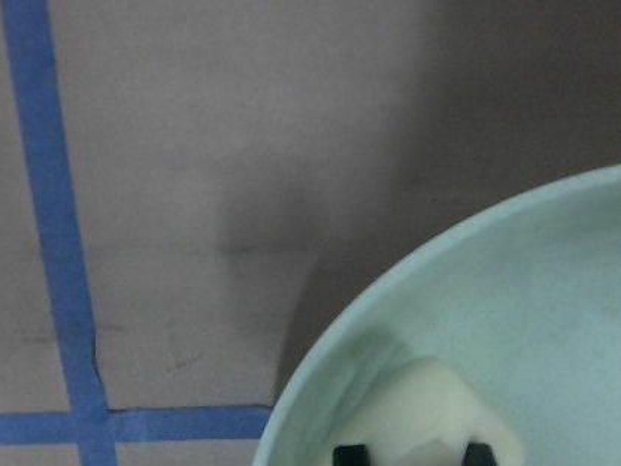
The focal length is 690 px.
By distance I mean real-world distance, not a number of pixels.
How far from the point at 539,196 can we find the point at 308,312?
0.219ft

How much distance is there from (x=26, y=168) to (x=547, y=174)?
12.1 cm

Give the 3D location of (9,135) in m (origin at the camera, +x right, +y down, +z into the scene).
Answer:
(-0.069, -0.022, 0.163)

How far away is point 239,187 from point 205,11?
1.56 inches

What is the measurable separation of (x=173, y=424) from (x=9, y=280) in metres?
0.056

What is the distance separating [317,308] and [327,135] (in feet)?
0.143

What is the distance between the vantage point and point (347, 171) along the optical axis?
0.526 ft

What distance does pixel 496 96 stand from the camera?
0.152 metres

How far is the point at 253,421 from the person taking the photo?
0.184 metres

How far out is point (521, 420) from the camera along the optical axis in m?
0.176

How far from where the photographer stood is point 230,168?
162mm

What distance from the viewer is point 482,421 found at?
148 mm

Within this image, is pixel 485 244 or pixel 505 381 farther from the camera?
pixel 505 381

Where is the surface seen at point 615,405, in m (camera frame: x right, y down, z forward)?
(0.079, 0.045, 0.173)

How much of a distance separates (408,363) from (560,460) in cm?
5.3

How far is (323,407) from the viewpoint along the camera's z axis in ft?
0.545

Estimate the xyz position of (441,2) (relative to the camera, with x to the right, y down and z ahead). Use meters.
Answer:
(0.028, -0.050, 0.147)

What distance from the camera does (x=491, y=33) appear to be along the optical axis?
0.148 m

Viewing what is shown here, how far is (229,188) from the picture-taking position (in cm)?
16.4

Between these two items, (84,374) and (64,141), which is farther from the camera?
(84,374)

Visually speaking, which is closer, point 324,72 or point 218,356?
point 324,72
